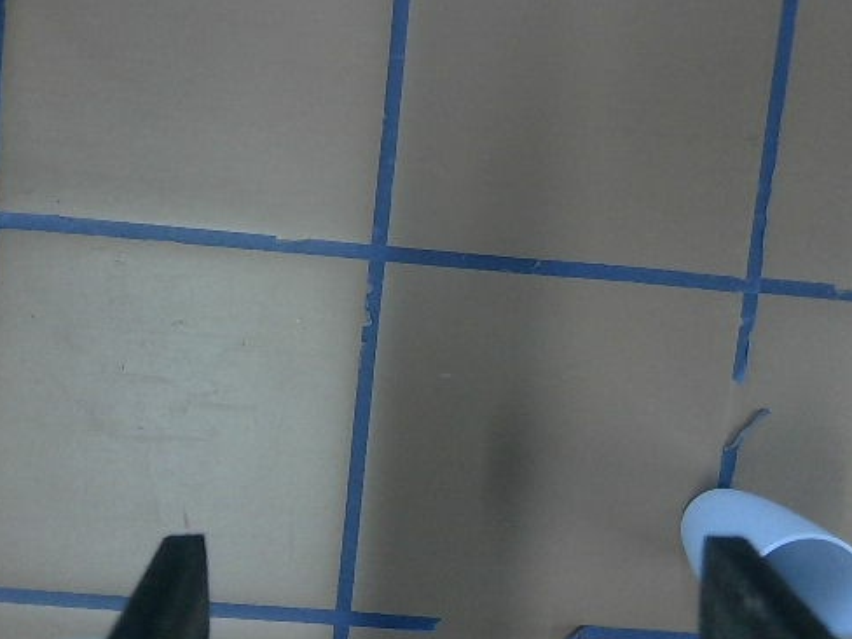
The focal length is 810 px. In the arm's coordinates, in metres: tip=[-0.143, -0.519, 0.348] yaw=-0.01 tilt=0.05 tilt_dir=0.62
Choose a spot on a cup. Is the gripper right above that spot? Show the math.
Cup: at (828, 575)
Going straight down, the gripper lands at: (383, 313)
Error right in the image ≈ 0.250 m
Error up in the image ≈ -0.146 m
Image right, in the arm's axes = (cos(yaw), sin(yaw)) = (cos(-0.01), sin(-0.01)) = (1.000, -0.010)
Image up, in the arm's axes = (-sin(yaw), cos(yaw)) = (0.010, 1.000)
Move = error right · image right + error up · image up = 0.250 · (1.000, -0.010) + (-0.146) · (0.010, 1.000) = (0.249, -0.148) m
Goal = tip + move = (-0.143, -0.519) + (0.249, -0.148) = (0.106, -0.667) m
Distance to move = √(0.249² + (-0.148)²) = 0.290 m
Lined up (within 0.02 m)? 0.290 ≥ 0.02, so no
